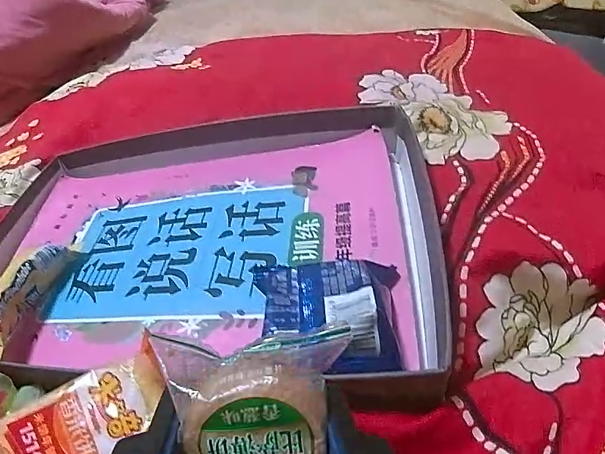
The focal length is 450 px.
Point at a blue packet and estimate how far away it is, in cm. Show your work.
Position in the image: (310, 296)
Edge pixels: (264, 320), (391, 315)
Size in pixels = sqrt((391 - 264)**2 + (320 - 315)**2) = 127 px
Real size ~ 5.3 cm
Distance = focal length * real size / size in pixels = 450 * 5.3 / 127 = 18.8 cm
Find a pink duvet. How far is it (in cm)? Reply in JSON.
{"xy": [21, 41], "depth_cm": 65.7}
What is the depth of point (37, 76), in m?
0.731
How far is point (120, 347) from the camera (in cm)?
23.1
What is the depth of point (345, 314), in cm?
18.1
